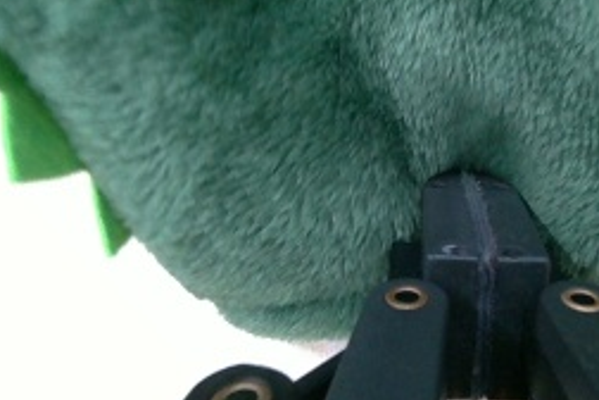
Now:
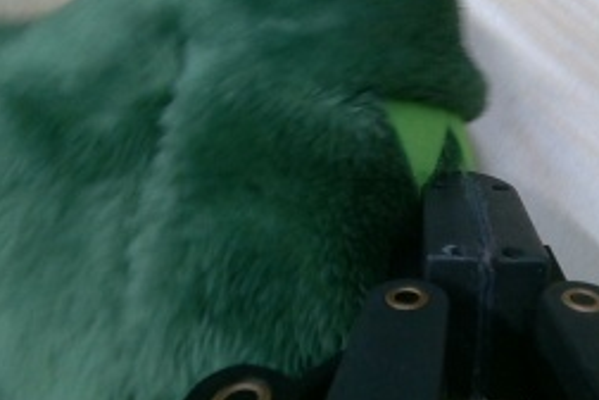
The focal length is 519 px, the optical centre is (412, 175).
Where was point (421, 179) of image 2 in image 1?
moved
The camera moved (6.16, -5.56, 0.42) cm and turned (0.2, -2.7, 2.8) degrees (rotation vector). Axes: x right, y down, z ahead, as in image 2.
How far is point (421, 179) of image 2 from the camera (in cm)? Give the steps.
Match in image 1: it moved, so can't triangulate
Depth by eye ≈ 9.4 cm
